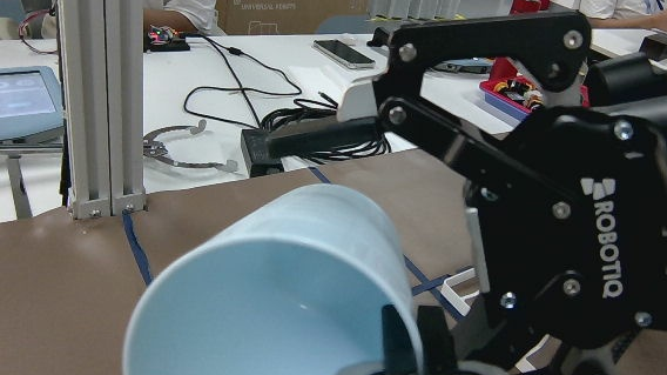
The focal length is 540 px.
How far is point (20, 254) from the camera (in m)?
0.48
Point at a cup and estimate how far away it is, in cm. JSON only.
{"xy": [270, 306], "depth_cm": 20.2}
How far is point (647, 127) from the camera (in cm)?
16.0
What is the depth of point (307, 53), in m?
1.31
